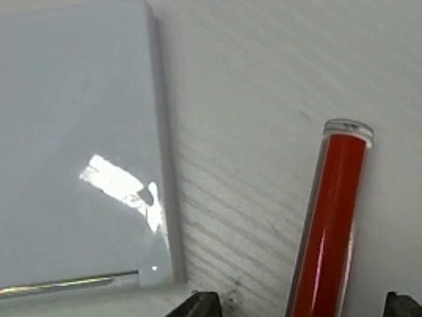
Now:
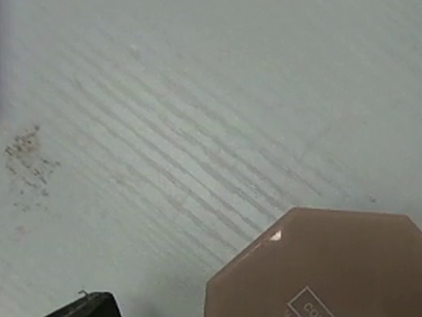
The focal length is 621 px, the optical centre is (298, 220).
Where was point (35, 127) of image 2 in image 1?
[235, 283]
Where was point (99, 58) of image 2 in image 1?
[295, 202]
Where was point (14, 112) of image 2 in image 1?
[211, 268]
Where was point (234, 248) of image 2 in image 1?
out of view
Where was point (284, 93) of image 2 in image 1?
out of view
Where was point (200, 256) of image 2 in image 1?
out of view
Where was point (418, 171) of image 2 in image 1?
out of view
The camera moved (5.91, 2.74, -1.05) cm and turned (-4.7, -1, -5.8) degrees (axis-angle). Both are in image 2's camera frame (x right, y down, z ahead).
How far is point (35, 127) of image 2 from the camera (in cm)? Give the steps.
In image 1: (235, 283)
Lens distortion: small
With the camera's turn undone = (235, 283) rotated by (4.7, 1, 5.8) degrees = (243, 226)
Parallax in x = 243 - 35 = 208 px
Pixels from centre = 243 - 298 = -55 px
Depth = (focal length * move right - pixels from centre * move ahead) / parallax = (621 * 5.91 - (-55) * (-1.05)) / 208 = (3670.11 - 57.75) / 208 = 3612.36 / 208 = 17.4 cm
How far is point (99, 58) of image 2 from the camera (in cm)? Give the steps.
In image 1: (295, 202)
Lens distortion: small
With the camera's turn undone = (295, 202) rotated by (4.7, 1, 5.8) degrees = (310, 151)
Parallax in x = 310 - 99 = 211 px
Pixels from centre = 310 - 298 = 12 px
Depth = (focal length * move right - pixels from centre * move ahead) / parallax = (621 * 5.91 - 12 * (-1.05)) / 211 = (3670.11 - (-12.6)) / 211 = 3682.71 / 211 = 17.5 cm
